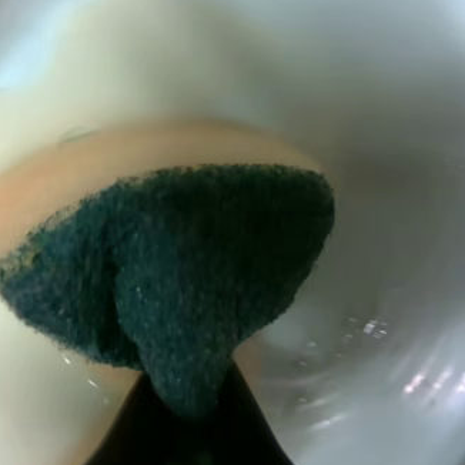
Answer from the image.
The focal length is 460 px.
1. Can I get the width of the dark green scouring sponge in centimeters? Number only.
4
